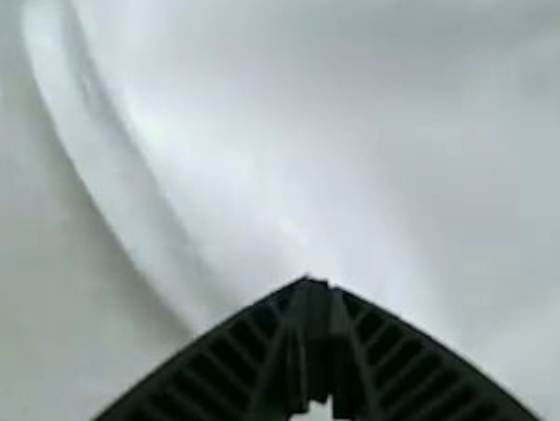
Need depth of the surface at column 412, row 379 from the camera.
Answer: 106 millimeters
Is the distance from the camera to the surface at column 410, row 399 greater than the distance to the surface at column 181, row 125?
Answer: Nope
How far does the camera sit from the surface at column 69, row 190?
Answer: 166 millimeters
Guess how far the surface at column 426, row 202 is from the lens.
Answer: 154 millimeters
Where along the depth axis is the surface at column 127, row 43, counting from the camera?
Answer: 156 millimeters
